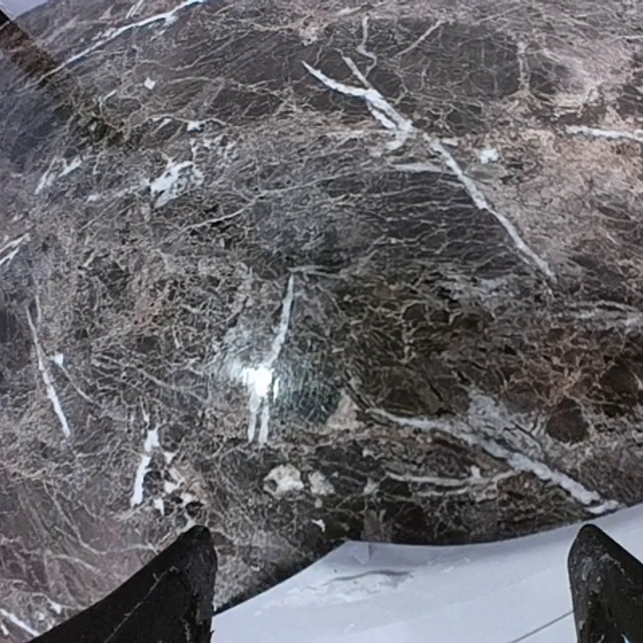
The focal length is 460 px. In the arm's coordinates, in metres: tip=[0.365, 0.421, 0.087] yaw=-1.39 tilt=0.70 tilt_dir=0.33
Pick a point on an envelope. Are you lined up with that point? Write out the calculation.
Envelope: pixel (371, 592)
Where the gripper would land, going straight down: (415, 508)
Error right in the image ≈ -0.017 m
Error up in the image ≈ -0.034 m
Image right, in the arm's axes = (cos(yaw), sin(yaw)) = (cos(-1.39), sin(-1.39)) = (0.180, -0.984)
Image up, in the arm's axes = (-sin(yaw), cos(yaw)) = (0.984, 0.180)
Move = error right * image right + error up * image up = -0.017 * (0.180, -0.984) + (-0.034) * (0.984, 0.180) = (-0.037, 0.011) m
Target = tip + move = (0.365, 0.421) + (-0.037, 0.011) = (0.328, 0.432) m
Distance to move = sqrt((-0.037)^2 + 0.011^2) = 0.039 m
Lined up (within 0.02 m)? 0.039 >= 0.02, so no
